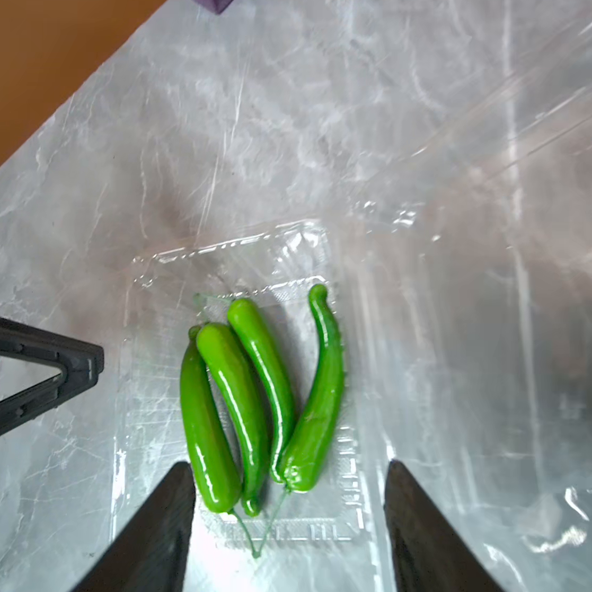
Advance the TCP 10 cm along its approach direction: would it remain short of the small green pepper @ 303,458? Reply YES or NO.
NO
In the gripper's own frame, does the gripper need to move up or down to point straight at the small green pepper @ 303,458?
down
